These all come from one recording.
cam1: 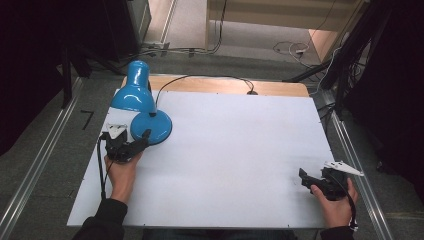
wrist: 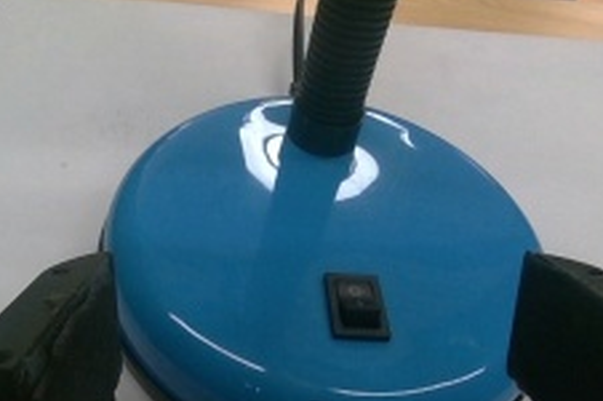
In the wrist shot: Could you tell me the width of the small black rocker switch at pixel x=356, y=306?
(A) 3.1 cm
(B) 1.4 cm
B
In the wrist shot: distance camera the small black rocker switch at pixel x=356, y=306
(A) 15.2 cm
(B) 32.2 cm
A
